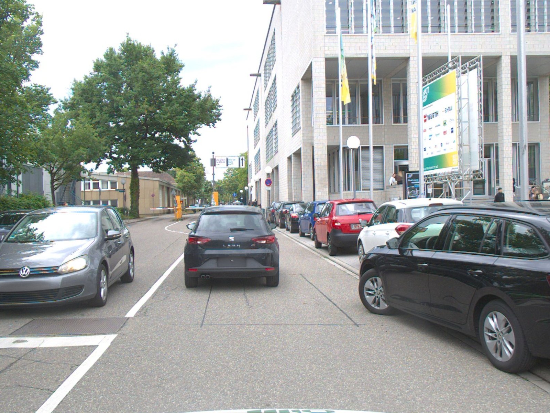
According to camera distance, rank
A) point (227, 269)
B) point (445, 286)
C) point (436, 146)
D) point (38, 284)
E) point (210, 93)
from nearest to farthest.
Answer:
point (445, 286) → point (38, 284) → point (227, 269) → point (436, 146) → point (210, 93)

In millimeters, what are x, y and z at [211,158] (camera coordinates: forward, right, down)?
(51603, -5909, -4232)

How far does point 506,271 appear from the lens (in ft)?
16.7

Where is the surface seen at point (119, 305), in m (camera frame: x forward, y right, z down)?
(7.93, -2.23, 1.36)

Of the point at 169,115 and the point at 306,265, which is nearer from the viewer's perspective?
the point at 306,265

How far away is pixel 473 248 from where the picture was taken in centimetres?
570

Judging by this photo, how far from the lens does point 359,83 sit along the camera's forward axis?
37090 mm

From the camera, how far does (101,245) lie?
844 centimetres

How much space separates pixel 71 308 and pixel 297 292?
11.8ft

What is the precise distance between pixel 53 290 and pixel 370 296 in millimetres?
4358

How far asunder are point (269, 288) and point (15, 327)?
427 cm

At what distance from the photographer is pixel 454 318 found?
6043 millimetres

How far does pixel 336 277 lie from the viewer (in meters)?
11.2

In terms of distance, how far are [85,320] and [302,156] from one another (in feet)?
99.8

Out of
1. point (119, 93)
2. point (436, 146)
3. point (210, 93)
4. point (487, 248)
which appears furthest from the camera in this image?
point (210, 93)

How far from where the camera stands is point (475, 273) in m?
5.57

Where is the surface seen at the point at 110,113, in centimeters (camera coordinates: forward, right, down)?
(5893, -1763, -946)

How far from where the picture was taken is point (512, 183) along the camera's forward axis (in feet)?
124

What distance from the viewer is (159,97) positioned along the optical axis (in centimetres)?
5677

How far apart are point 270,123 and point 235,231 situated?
52375 mm

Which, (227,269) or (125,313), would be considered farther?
(227,269)

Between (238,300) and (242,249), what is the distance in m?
0.98

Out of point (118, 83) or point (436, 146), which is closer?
point (436, 146)
